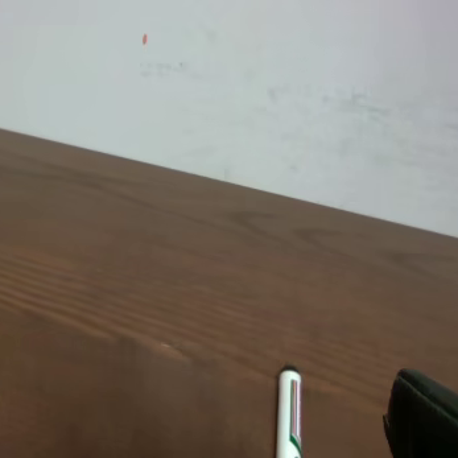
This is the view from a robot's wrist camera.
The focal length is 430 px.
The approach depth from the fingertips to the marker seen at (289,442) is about 109mm.
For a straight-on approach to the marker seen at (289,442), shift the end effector 65mm right and 155mm down.
